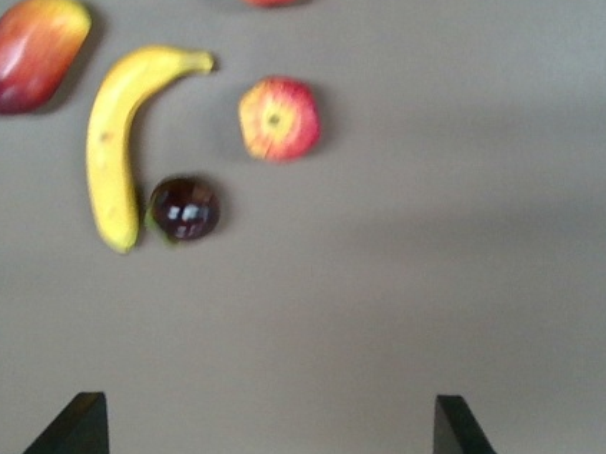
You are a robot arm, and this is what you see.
For this photo, is point (281, 355) or the banana at (119, 138) closer to the camera? Answer: the banana at (119, 138)
Compare the apple at (280, 118) with point (152, 374): which one is closer to the camera? Answer: the apple at (280, 118)
How far is it from the banana at (119, 138) over to point (568, 46)? Answer: about 39.5 centimeters
Depth order question: does point (568, 46) come after point (532, 406) going away from the camera? Yes or no? Answer: no
Let me know the depth of point (371, 288). Answer: about 53.2 centimeters
Find the depth of point (20, 416). Answer: about 57.8 centimeters
